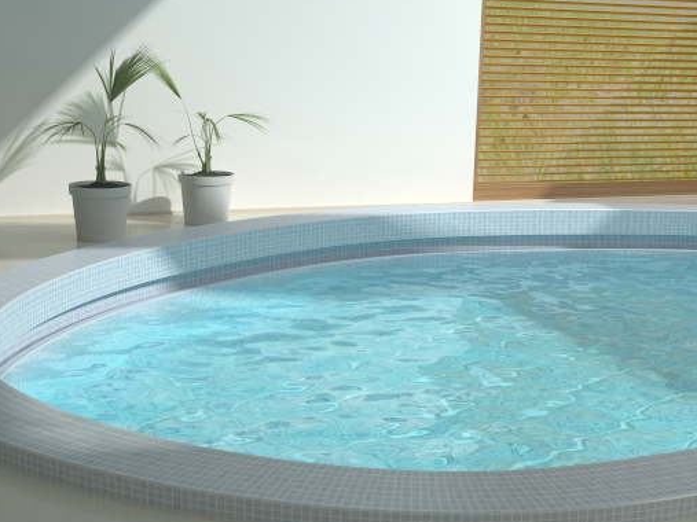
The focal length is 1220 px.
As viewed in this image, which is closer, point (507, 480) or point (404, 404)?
point (507, 480)

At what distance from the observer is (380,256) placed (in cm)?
934

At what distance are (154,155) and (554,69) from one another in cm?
951

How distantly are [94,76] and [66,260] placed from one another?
230 centimetres

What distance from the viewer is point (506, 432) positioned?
17.7 feet

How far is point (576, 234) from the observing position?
32.2 ft

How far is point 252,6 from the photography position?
30.9 ft

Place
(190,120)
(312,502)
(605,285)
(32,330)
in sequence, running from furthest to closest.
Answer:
(190,120), (605,285), (32,330), (312,502)

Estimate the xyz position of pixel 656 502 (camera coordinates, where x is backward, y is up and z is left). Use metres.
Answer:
(-3.77, -0.76, -0.97)

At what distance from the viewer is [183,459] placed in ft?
13.3

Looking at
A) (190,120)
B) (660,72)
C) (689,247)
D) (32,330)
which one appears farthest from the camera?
(660,72)

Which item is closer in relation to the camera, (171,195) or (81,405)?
(81,405)

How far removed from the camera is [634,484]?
390 centimetres

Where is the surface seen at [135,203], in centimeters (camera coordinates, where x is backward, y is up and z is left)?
(-938, 43, 161)

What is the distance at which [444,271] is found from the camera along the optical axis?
8.88 meters

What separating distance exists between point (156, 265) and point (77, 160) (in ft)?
5.94

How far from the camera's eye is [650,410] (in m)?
5.75

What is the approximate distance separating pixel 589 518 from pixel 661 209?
6578mm

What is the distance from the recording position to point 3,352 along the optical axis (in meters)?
6.37

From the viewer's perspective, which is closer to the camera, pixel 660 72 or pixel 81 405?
pixel 81 405

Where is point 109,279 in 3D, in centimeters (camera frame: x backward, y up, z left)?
(-730, -11, 141)

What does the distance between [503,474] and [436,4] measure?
661 centimetres

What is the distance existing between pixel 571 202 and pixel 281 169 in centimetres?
269
